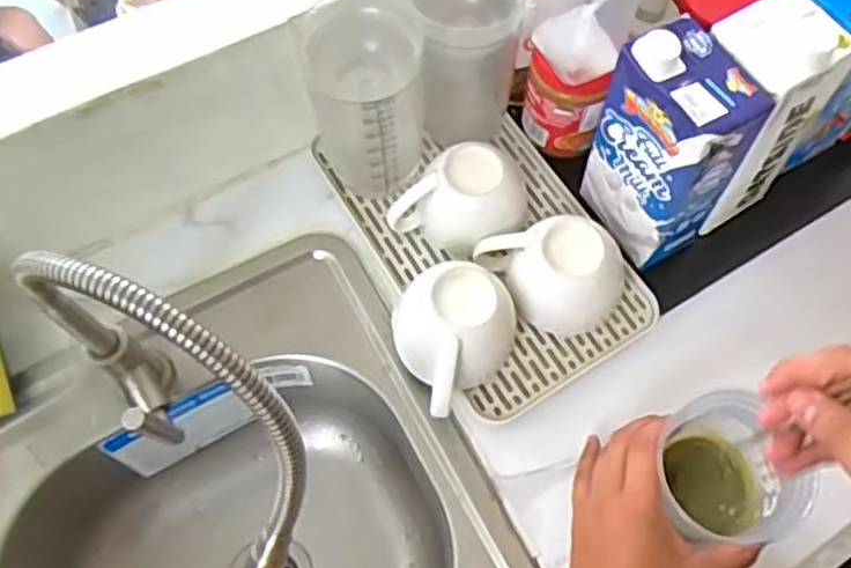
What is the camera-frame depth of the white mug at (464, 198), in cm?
64.6
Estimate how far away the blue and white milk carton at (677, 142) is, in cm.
58.3
